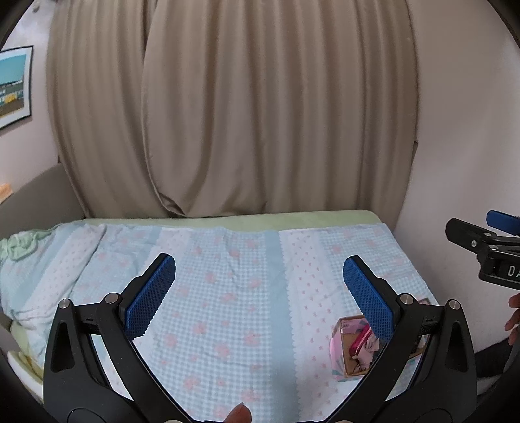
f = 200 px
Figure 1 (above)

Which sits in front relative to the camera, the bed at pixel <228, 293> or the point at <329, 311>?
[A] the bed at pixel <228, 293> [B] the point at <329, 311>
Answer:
B
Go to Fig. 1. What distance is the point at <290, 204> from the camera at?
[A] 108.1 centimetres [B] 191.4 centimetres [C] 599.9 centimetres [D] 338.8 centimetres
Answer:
A
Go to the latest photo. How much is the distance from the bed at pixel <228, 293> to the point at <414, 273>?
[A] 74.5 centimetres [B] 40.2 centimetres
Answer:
A
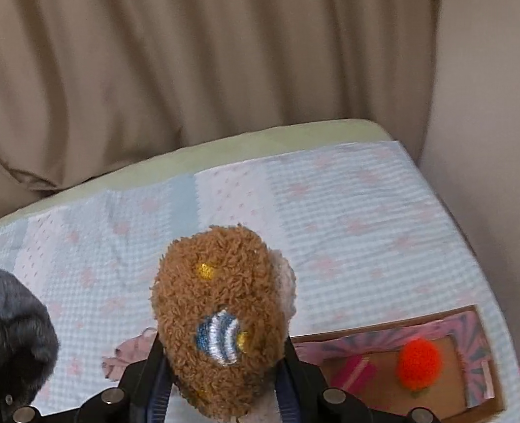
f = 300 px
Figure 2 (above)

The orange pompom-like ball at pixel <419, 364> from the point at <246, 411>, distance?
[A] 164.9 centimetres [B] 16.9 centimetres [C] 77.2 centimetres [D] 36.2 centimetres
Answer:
D
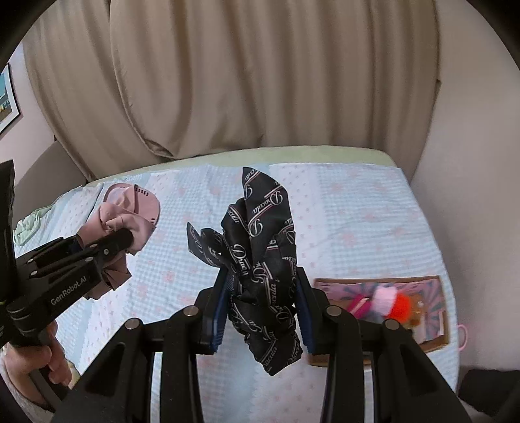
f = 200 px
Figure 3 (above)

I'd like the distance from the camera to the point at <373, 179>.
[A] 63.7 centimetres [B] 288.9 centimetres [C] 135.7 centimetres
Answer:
A
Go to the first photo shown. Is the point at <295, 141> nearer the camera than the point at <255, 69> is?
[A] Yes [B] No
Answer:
B
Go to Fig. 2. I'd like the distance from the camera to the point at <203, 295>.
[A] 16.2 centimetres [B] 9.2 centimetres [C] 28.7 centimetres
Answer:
B
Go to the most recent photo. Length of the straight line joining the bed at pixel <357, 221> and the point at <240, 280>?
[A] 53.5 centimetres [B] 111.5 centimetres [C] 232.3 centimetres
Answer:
A
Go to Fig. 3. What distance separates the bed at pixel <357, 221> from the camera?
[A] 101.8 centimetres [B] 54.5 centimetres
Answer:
B
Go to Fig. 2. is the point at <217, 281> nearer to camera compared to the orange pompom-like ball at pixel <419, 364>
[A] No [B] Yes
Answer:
B
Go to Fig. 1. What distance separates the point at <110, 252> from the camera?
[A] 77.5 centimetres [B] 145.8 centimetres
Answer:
A
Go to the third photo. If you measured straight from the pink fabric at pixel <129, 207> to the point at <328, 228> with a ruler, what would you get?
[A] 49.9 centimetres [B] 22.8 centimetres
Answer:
A
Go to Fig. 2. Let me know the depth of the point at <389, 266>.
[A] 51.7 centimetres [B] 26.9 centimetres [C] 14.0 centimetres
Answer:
A
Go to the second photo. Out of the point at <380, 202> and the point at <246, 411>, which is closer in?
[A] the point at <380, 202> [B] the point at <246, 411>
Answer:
B
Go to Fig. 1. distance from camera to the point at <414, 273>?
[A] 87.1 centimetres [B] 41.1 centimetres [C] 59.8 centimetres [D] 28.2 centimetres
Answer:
C
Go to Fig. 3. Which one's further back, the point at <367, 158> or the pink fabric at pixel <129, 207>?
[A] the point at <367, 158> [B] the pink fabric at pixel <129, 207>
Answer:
A
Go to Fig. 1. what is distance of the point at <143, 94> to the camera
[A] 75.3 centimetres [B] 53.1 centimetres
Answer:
A
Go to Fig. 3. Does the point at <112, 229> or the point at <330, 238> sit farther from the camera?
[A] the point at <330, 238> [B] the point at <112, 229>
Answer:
A
